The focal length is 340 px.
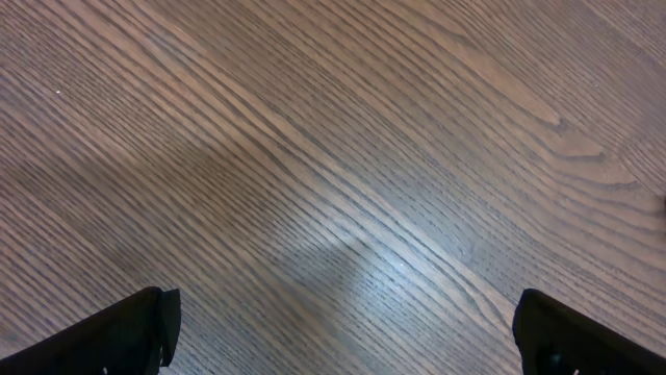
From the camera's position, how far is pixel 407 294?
0.19 m

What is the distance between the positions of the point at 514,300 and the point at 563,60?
16.8cm

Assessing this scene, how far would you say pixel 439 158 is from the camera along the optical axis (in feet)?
0.67

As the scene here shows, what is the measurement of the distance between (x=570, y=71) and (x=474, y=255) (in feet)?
0.49

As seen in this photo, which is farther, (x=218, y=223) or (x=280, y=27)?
(x=280, y=27)

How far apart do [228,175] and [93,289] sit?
0.08 metres

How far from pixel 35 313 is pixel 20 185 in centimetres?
6.1

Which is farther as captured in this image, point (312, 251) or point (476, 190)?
point (476, 190)

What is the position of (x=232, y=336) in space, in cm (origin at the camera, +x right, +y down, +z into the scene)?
(-5.1, 7.4, 16.9)

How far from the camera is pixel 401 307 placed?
7.32 inches

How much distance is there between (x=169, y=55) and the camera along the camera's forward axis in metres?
0.19

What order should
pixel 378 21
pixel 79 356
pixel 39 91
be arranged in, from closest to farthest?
pixel 79 356 → pixel 39 91 → pixel 378 21

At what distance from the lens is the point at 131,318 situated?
0.08 meters

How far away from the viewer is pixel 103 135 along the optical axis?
0.17 meters

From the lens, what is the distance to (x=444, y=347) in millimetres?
187

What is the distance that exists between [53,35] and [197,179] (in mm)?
108

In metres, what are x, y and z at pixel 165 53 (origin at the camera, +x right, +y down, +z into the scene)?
(-0.094, -0.075, 0.186)

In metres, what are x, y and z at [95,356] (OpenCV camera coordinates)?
(-0.047, 0.033, 0.066)

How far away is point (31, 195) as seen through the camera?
0.16 metres

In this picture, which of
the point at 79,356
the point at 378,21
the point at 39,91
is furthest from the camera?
the point at 378,21

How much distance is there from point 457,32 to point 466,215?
0.395 ft

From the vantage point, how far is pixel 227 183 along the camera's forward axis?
7.10 inches

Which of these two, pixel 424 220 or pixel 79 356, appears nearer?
pixel 79 356
